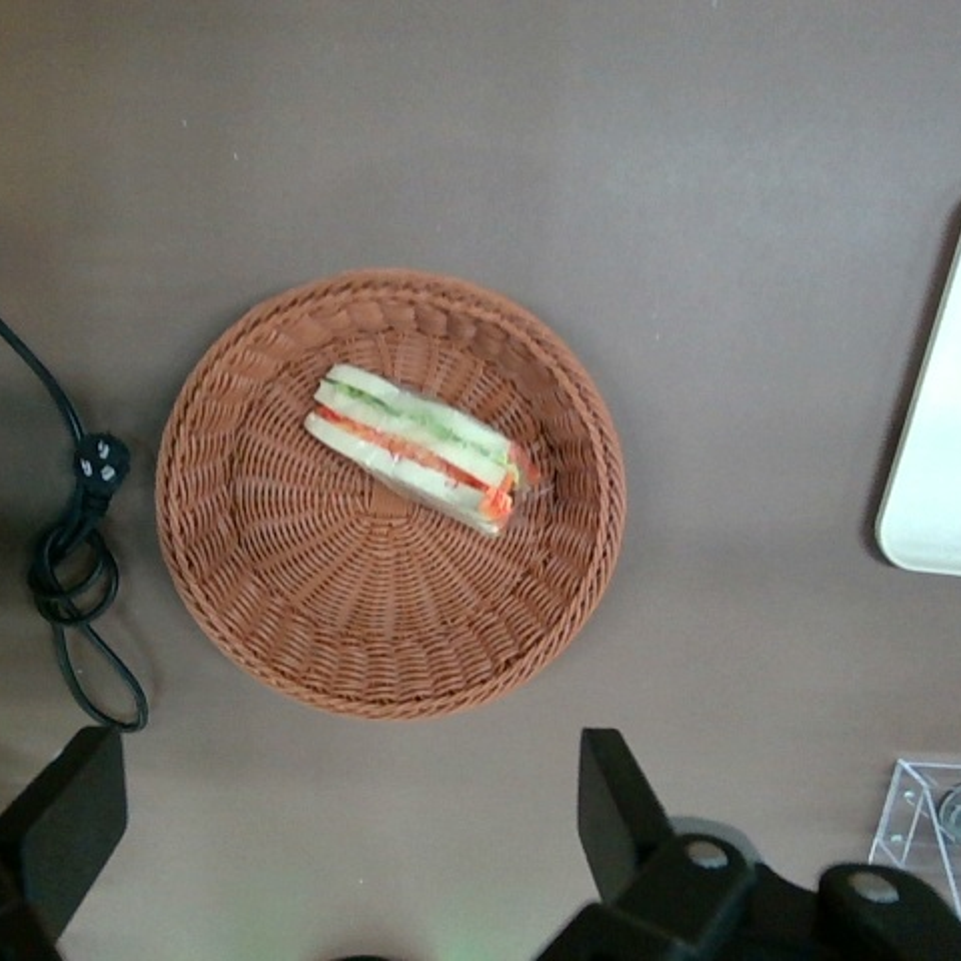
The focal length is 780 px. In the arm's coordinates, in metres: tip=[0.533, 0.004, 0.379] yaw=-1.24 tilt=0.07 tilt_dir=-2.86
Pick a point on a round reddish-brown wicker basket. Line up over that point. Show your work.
Round reddish-brown wicker basket: pixel (351, 623)
Where the gripper would land: (393, 463)
Offset right in the picture ~ -0.035 m
Offset up in the picture ~ -0.132 m
Picture right, in the arm's axes = (cos(yaw), sin(yaw)) = (cos(-1.24), sin(-1.24)) = (0.325, -0.946)
Picture up, in the arm's axes = (-sin(yaw), cos(yaw)) = (0.946, 0.325)
Move = offset right * picture right + offset up * picture up = -0.035 * (0.325, -0.946) + (-0.132) * (0.946, 0.325) = (-0.136, -0.010) m
Goal = tip + move = (0.533, 0.004) + (-0.136, -0.010) = (0.397, -0.006) m
Length of the move = sqrt((-0.136)**2 + (-0.010)**2) = 0.136 m
Already lined up (within 0.02 m)? 0.136 >= 0.02, so no
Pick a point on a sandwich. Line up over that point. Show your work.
Sandwich: pixel (419, 447)
Where the gripper would land: (393, 463)
Offset right in the picture ~ 0.014 m
Offset up in the picture ~ 0.011 m
Picture right, in the arm's axes = (cos(yaw), sin(yaw)) = (cos(-1.24), sin(-1.24)) = (0.325, -0.946)
Picture up, in the arm's axes = (-sin(yaw), cos(yaw)) = (0.946, 0.325)
Move = offset right * picture right + offset up * picture up = 0.014 * (0.325, -0.946) + 0.011 * (0.946, 0.325) = (0.015, -0.010) m
Goal = tip + move = (0.533, 0.004) + (0.015, -0.010) = (0.548, -0.006) m
Length of the move = sqrt(0.015**2 + (-0.010)**2) = 0.018 m
Already lined up (within 0.02 m)? 0.018 < 0.02, so yes
